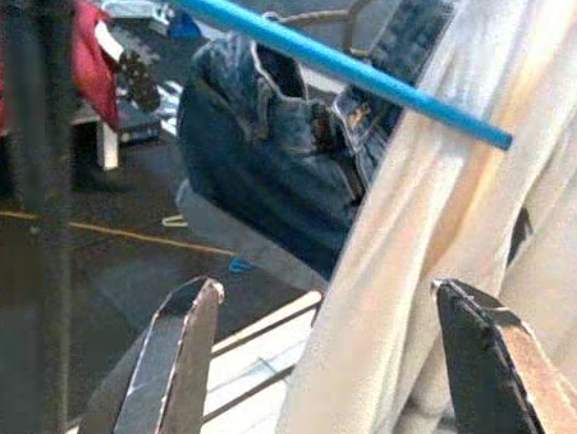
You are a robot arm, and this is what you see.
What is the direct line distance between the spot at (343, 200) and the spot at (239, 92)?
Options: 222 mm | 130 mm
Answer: 130 mm
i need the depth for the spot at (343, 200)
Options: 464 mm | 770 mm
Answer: 464 mm
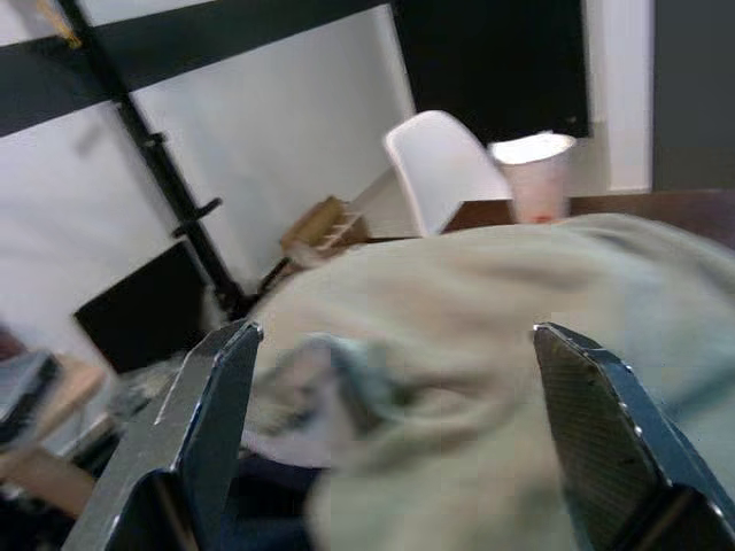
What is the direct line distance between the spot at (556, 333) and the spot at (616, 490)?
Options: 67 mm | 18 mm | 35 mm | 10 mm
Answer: 35 mm
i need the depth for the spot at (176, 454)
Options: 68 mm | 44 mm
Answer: 68 mm
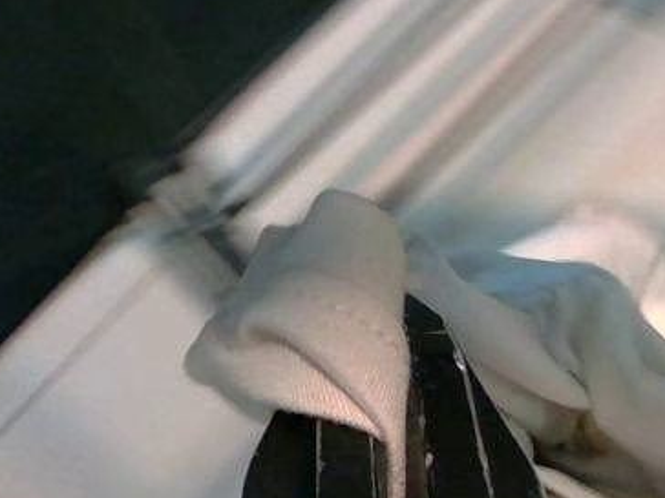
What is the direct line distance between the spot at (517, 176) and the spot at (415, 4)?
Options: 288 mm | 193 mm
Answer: 288 mm
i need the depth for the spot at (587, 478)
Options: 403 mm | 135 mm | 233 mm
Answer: 135 mm
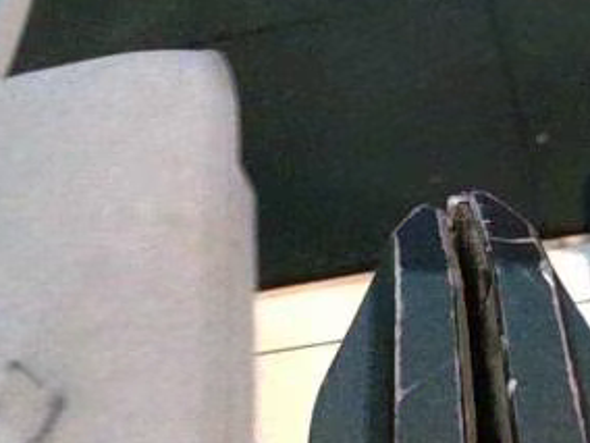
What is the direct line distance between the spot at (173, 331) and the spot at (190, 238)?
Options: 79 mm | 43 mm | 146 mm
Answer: 79 mm
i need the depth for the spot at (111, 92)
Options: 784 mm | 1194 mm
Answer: 784 mm
